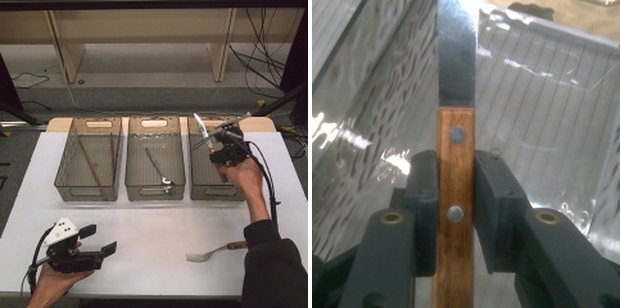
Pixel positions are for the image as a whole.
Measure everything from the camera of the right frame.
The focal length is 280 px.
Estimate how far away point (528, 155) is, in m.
0.20
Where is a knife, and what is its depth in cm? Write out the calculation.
Location: (456, 159)
Endpoints: (437, 154), (474, 154)
Size in pixels = 474 - 437 = 37 px
Actual size ≈ 1.1 cm
Depth = focal length * actual size / size in pixels = 280 * 1.1 / 37 = 8.3 cm
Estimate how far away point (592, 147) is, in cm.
20.3
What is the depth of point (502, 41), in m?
0.23
